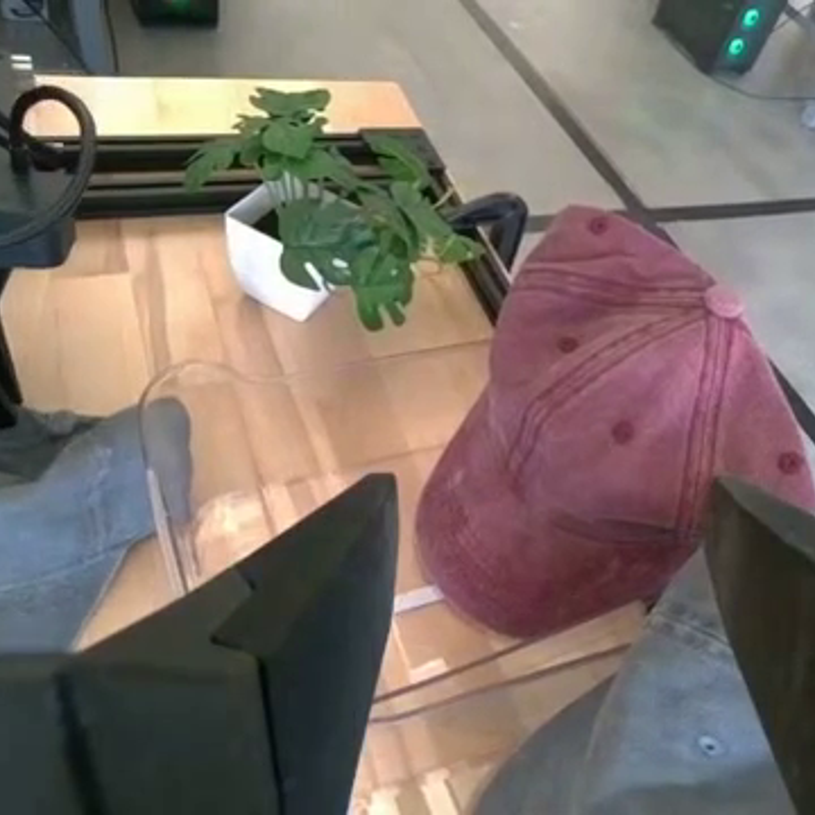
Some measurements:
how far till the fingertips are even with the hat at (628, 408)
Around 195 mm to go.
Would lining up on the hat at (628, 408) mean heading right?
yes
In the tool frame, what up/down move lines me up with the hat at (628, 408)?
You'd move 54 mm down.
